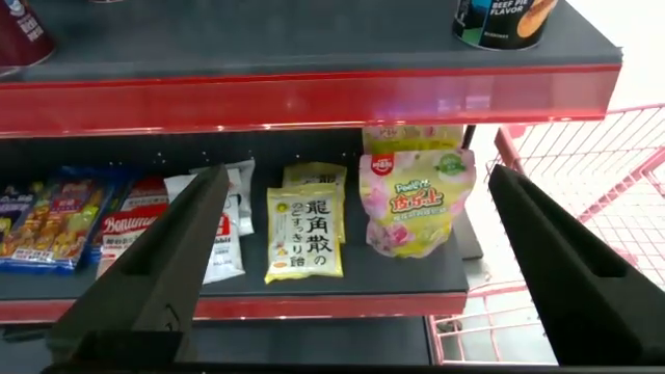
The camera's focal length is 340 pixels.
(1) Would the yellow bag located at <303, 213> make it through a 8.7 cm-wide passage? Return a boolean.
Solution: false
